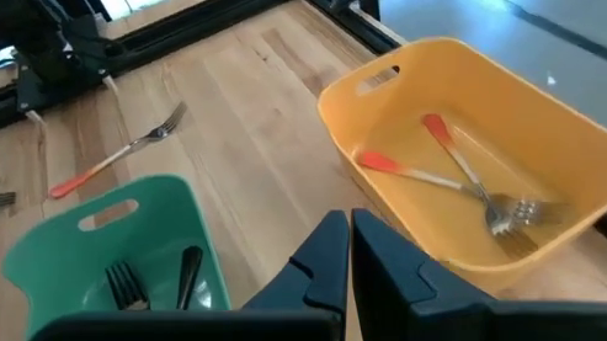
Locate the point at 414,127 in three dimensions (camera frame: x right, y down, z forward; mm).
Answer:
(111, -43, 396)

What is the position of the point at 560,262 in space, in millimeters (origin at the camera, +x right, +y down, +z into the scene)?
(189, 68, 290)

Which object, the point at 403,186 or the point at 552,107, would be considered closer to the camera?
the point at 552,107

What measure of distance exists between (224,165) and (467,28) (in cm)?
188.3

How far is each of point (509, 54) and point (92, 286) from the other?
1.89 meters

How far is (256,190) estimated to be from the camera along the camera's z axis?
392 mm

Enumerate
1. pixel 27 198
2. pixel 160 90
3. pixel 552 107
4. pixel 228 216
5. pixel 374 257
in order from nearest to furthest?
pixel 374 257 → pixel 552 107 → pixel 228 216 → pixel 27 198 → pixel 160 90

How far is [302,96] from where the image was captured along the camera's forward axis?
0.47 meters

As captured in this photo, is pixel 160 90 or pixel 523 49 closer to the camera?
pixel 160 90

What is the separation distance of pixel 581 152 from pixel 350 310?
0.20 meters

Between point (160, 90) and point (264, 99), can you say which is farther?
point (160, 90)

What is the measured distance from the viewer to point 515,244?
30.1 centimetres

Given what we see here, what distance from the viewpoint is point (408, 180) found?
14.23 inches

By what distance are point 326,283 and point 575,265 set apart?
299 mm

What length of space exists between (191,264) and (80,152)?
24.2 cm

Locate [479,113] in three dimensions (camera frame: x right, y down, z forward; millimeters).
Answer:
(159, -51, 356)

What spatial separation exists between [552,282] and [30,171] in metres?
0.55

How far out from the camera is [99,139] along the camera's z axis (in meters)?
0.49

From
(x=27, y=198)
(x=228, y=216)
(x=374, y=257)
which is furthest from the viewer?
(x=27, y=198)

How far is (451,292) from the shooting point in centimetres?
6.2

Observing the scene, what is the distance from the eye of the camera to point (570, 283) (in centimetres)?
28.0

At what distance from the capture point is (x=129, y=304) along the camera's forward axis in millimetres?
335

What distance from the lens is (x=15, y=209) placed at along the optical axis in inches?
17.33
